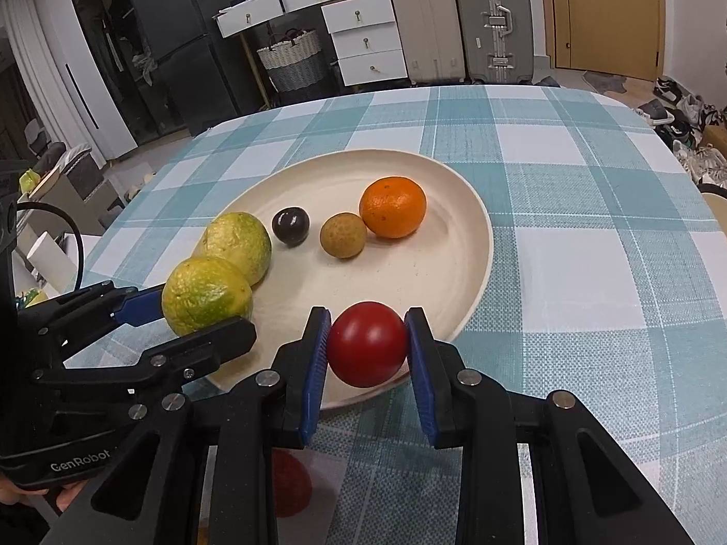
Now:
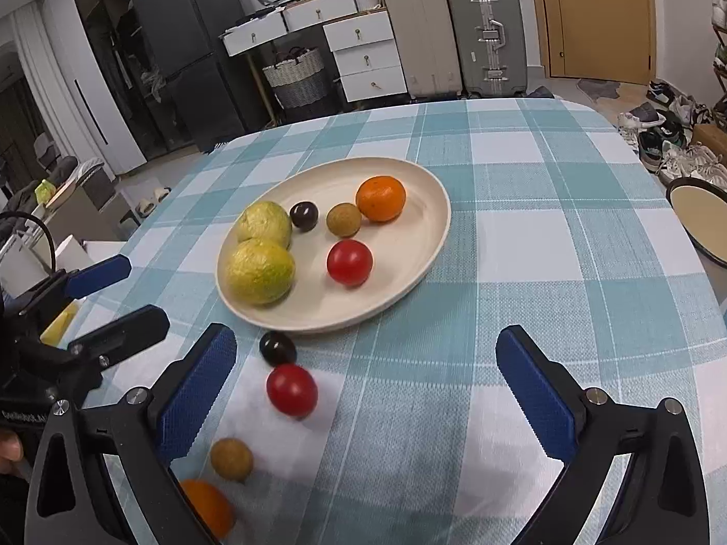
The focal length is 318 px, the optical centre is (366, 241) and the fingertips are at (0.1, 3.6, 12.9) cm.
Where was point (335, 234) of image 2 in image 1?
[331, 255]
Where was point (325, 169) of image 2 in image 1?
[320, 163]
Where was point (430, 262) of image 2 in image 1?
[472, 310]
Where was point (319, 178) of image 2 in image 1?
[312, 175]
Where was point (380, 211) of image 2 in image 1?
[393, 225]
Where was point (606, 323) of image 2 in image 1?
[669, 385]
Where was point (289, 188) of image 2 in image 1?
[275, 186]
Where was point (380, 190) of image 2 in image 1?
[393, 198]
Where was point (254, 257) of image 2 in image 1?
[204, 288]
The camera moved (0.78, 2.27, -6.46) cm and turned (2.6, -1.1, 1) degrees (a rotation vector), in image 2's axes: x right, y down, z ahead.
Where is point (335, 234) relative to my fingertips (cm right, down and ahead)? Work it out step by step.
Match in image 1: (331, 255)
Lens distortion: small
Without the rotation = (331, 255) rotated by (-2.6, 1.1, -1) degrees = (337, 270)
Disparity in y = 270 - 234 = 36 px
Pixels from centre = 270 - 241 = 29 px
Depth = (focal length * move down - pixels from centre * move ahead) / disparity = (318 * 2.27 - 29 * (-6.46)) / 36 = (721.86 - (-187.34)) / 36 = 909.2 / 36 = 25.3 cm
Right of the camera = (x - centre x) * depth / focal length = (335 - 366) * 25.3 / 318 = -2.5 cm
Down from the camera = (y - centre y) * depth / focal length = (234 - 241) * 25.3 / 318 = -0.6 cm
From the fingertips = (right, down, depth) - fingertips = (-2.5, -0.6, 25.3) - (0.1, 3.6, 12.9) = (-2.6, -4.2, 12.4) cm
Would closing now pinch that exact spot? no
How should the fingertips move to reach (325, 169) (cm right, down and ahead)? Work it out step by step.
Match in image 1: (320, 163)
Lens distortion: small
Without the rotation = (320, 163) rotated by (-2.6, 1.1, -1) degrees = (325, 179)
Disparity in y = 179 - 169 = 10 px
Pixels from centre = 179 - 241 = -62 px
Depth = (focal length * move down - pixels from centre * move ahead) / disparity = (318 * 2.27 - (-62) * (-6.46)) / 10 = (721.86 - 400.52) / 10 = 321.34 / 10 = 32.1 cm
Right of the camera = (x - centre x) * depth / focal length = (325 - 366) * 32.1 / 318 = -4.1 cm
Down from the camera = (y - centre y) * depth / focal length = (169 - 241) * 32.1 / 318 = -7.3 cm
From the fingertips = (right, down, depth) - fingertips = (-4.1, -7.3, 32.1) - (0.1, 3.6, 12.9) = (-4.2, -10.9, 19.2) cm
Would closing now pinch that exact spot? no
